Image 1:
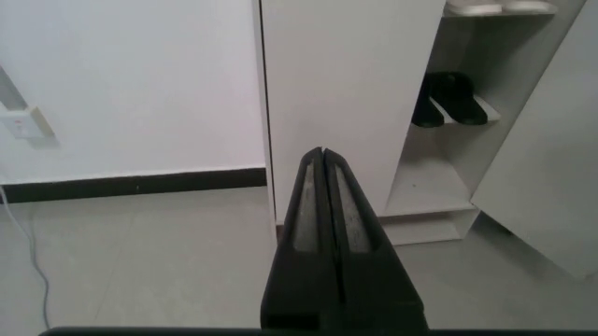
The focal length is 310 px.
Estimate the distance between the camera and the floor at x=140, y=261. ~699 mm
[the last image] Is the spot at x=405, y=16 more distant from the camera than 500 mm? nope
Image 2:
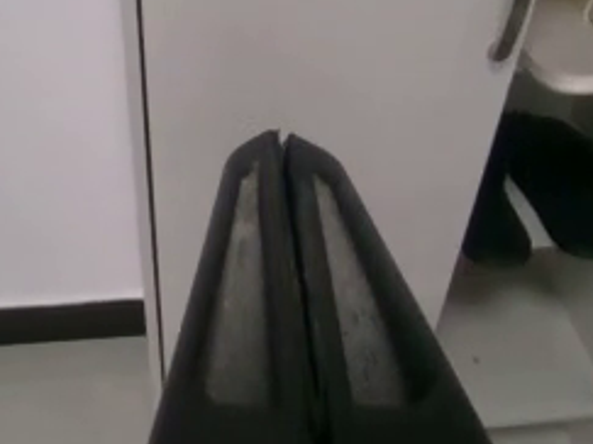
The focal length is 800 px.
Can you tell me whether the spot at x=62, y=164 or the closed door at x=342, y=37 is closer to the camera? the closed door at x=342, y=37
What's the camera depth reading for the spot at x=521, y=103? ~831 mm
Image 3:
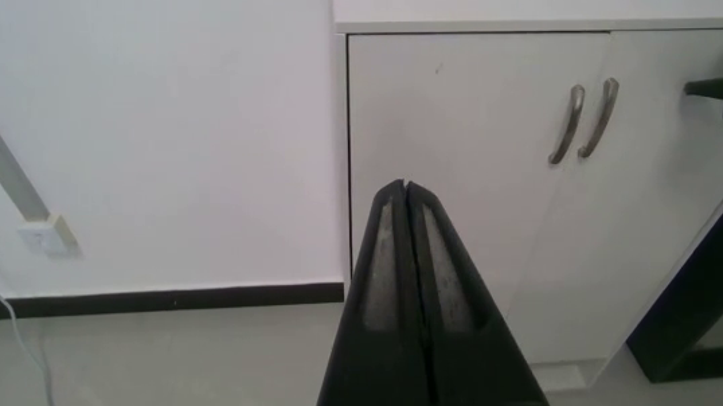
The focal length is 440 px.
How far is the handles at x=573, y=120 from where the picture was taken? ~393 mm
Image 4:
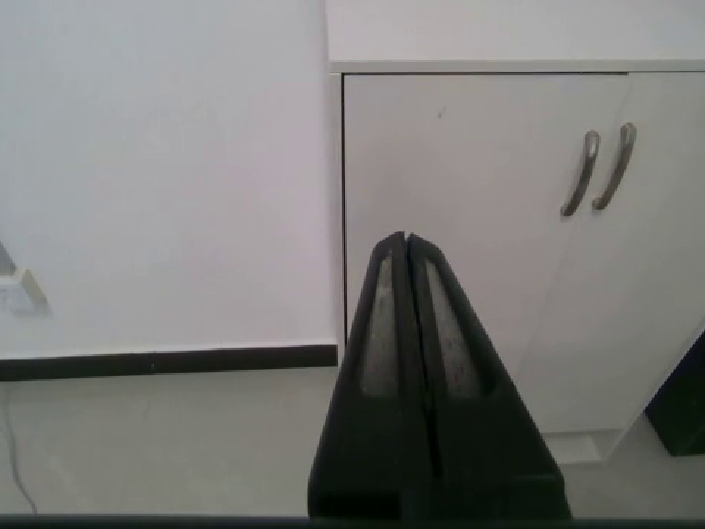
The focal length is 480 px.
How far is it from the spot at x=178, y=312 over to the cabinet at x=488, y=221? ~611 mm
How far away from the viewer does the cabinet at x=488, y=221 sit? ~436 mm
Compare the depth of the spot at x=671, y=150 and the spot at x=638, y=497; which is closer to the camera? the spot at x=671, y=150
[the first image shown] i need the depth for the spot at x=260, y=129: ~745 mm
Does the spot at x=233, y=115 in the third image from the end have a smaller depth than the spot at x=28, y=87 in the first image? yep
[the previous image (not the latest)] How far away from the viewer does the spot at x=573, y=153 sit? ~440 mm
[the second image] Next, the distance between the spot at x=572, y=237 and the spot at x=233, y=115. ~375 mm
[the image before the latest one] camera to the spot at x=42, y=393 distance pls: ~822 mm
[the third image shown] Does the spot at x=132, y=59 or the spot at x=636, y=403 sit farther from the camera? the spot at x=636, y=403
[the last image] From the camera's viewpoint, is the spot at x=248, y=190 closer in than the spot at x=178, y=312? yep
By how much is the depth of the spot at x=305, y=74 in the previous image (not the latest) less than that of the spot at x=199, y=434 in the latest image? 239 mm
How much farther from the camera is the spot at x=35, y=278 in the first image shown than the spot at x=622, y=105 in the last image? 299 mm
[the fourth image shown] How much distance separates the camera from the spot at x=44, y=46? ~556 mm
